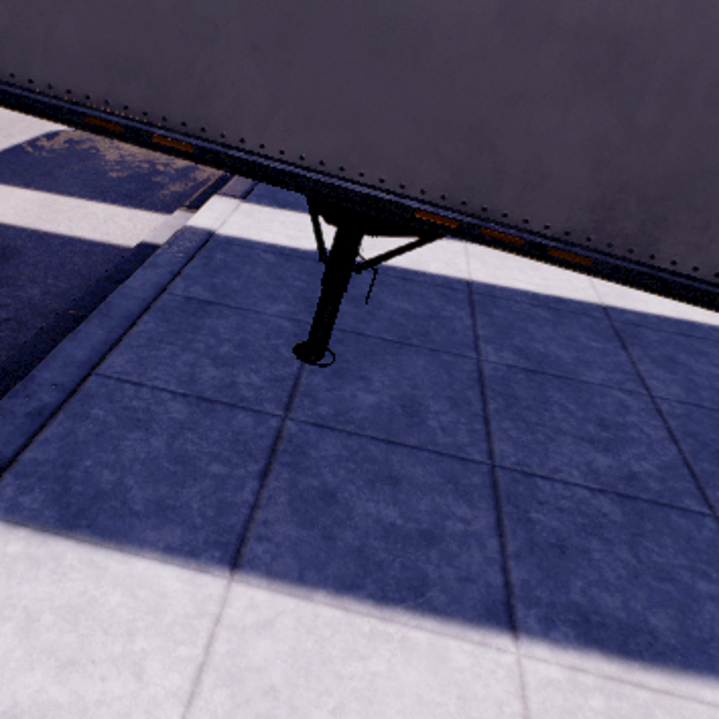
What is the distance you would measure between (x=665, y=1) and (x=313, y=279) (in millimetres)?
3286

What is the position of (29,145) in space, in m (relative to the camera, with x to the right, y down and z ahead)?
(-4.61, -2.99, 8.44)

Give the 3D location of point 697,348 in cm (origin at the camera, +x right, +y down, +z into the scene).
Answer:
(284, -11, 595)

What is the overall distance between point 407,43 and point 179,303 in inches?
100

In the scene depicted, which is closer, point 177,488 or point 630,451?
point 177,488

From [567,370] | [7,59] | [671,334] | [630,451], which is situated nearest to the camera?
[7,59]

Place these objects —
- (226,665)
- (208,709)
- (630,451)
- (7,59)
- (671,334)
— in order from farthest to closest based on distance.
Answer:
(671,334)
(630,451)
(7,59)
(226,665)
(208,709)

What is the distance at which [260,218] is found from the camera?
22.3ft

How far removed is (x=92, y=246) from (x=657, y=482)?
5.12 metres

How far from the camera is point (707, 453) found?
453 cm

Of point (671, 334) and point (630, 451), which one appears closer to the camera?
point (630, 451)

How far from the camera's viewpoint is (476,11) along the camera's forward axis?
10.7 ft

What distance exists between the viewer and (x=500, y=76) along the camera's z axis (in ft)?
11.2

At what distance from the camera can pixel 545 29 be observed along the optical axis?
3.29 meters

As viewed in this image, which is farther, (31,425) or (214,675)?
(31,425)

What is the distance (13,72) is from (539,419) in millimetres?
3945

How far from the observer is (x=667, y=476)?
423cm

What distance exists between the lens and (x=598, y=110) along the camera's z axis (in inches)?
136

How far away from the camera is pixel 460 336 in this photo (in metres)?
5.31

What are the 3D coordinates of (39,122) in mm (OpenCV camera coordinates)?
(-5017, -3702, 9480)

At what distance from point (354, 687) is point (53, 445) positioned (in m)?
1.94

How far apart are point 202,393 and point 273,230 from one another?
3.01 meters

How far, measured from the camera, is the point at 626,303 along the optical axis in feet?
21.5
